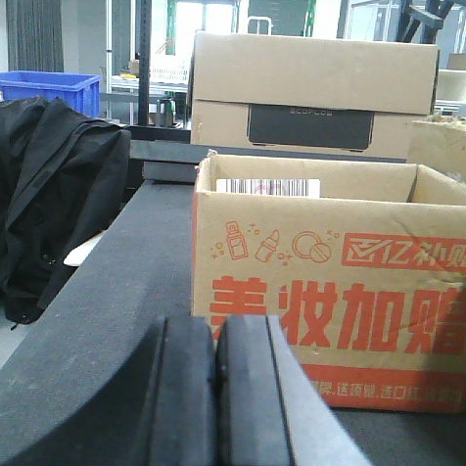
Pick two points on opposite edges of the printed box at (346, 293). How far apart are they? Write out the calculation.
Real size ≈ 21.6 cm
Edge pixels: (341, 406), (353, 161)
Size in pixels = √((353 - 341)² + (406 - 161)²) = 245 px
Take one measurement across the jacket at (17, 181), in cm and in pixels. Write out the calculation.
Real size ≈ 47.3 cm
Edge pixels: (17, 100), (17, 323)
Size in pixels = 323 - 100 = 223 px
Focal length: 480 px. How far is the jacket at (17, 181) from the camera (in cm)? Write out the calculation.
Distance = focal length · real size / size in pixels = 480 · 47.3 / 223 = 101.8 cm
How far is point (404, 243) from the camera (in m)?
0.318
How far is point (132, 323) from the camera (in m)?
0.452
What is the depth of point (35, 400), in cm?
34.3
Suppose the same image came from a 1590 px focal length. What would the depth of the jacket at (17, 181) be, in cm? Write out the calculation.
Distance = focal length · real size / size in pixels = 1590 · 47.3 / 223 = 337.3 cm
